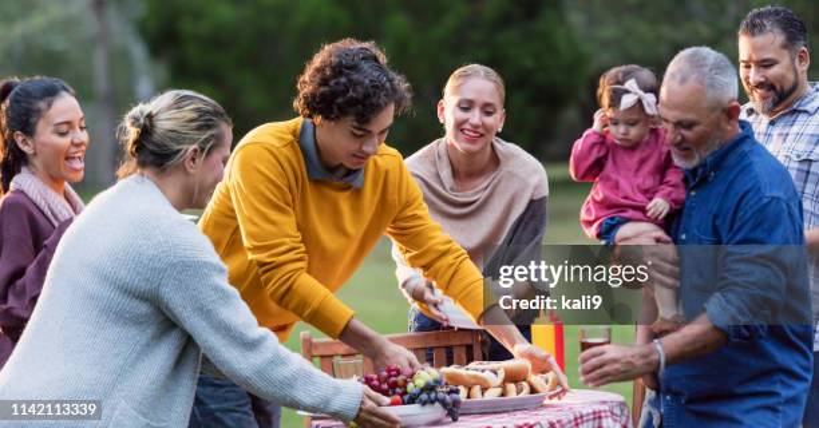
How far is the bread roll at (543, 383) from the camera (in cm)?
437.1
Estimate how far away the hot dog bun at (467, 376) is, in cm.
425.0
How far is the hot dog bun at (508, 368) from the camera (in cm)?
431.6
